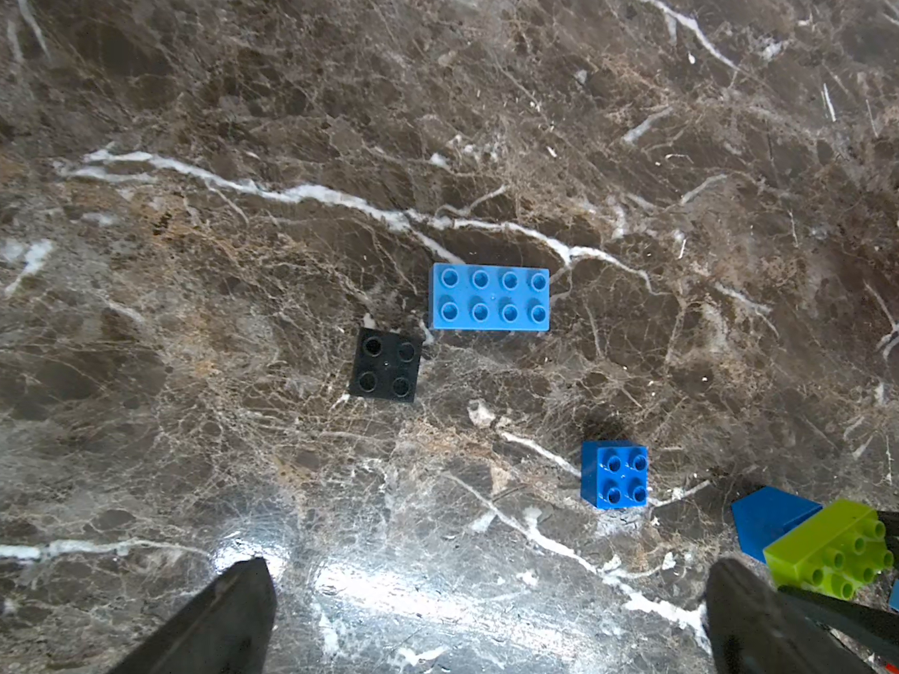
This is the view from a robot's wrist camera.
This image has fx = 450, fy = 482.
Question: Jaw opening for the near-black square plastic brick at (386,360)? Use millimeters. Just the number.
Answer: 31

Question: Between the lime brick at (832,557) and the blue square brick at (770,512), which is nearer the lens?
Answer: lime brick

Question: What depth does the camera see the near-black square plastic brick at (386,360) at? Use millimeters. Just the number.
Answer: 220

